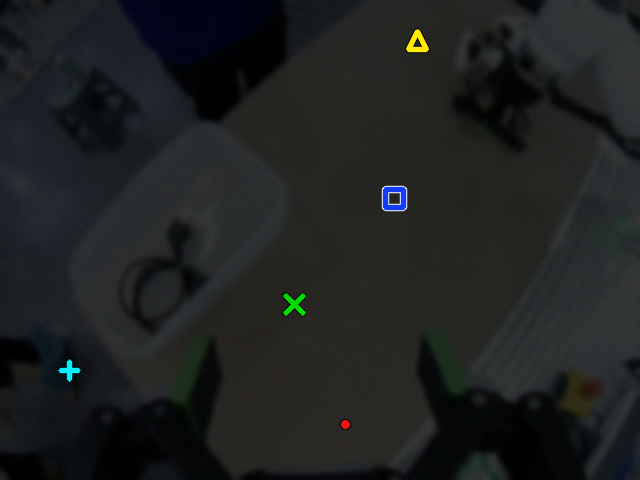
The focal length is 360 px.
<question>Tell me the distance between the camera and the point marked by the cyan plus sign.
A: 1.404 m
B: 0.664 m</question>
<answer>A</answer>
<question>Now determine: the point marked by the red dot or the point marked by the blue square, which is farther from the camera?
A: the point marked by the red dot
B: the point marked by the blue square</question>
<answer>B</answer>
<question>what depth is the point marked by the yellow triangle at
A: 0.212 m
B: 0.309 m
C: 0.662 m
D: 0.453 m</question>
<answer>C</answer>
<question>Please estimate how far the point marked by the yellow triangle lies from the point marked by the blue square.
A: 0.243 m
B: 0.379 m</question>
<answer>B</answer>
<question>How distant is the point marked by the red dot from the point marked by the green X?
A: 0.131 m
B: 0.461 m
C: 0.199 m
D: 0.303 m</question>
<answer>C</answer>
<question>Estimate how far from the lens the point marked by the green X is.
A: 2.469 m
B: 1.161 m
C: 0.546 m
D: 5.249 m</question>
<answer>C</answer>
